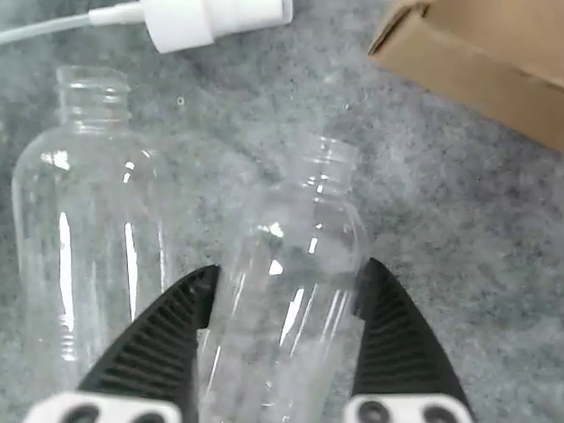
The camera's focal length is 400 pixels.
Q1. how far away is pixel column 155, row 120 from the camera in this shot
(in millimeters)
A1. 135mm

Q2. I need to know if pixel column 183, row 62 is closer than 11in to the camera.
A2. yep

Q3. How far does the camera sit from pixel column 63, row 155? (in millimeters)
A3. 139mm

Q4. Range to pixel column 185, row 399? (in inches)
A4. 3.3in

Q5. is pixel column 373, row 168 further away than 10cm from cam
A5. yep

